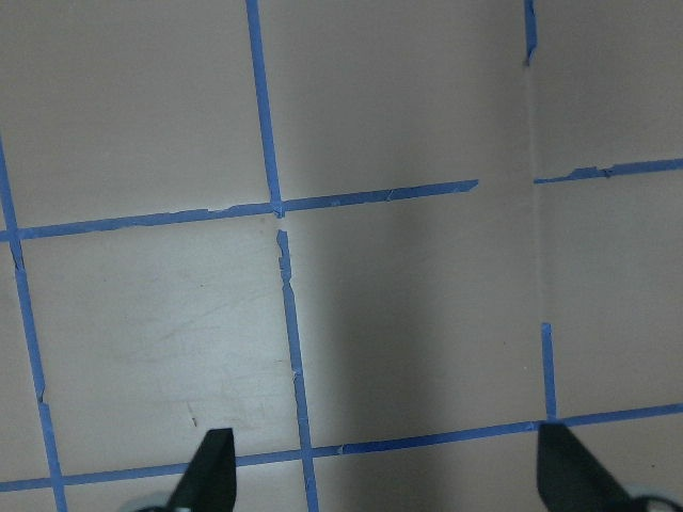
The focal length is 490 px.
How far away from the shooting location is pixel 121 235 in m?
0.448

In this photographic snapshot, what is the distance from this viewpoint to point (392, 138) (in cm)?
44.7

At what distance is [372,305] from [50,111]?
334mm

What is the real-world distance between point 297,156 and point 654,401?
0.421 meters

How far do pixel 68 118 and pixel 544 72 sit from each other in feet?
1.393

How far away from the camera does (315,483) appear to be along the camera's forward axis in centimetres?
48.3

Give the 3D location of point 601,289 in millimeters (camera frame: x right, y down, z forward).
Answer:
(244, 30, 470)

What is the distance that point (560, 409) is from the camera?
48.3cm

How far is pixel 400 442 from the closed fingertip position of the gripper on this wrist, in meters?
0.345

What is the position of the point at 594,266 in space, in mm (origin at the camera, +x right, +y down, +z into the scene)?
(237, 8, 467)

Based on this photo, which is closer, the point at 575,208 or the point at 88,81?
the point at 88,81

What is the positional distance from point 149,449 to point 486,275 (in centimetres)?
36.0

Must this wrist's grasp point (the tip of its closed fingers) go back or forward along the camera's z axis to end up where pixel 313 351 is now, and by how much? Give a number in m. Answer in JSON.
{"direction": "forward", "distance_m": 0.307}

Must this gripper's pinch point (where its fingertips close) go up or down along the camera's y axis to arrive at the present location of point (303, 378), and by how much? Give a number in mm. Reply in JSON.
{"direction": "down", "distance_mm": 57}

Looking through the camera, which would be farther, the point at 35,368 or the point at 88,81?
the point at 35,368

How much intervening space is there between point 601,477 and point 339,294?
35.5cm

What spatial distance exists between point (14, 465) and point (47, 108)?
13.24 inches

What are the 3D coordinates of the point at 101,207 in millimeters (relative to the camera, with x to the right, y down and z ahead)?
(-218, -45, 444)

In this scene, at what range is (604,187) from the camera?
45.9 cm

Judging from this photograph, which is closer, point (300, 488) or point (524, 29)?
point (524, 29)

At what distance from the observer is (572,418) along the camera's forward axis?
48.5 centimetres

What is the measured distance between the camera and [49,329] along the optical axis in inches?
17.93

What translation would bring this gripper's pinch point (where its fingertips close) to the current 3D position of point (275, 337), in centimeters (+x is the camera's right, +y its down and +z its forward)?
(-7.7, 1.7, 30.4)

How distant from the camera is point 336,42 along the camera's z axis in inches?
17.12

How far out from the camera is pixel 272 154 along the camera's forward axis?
444 millimetres
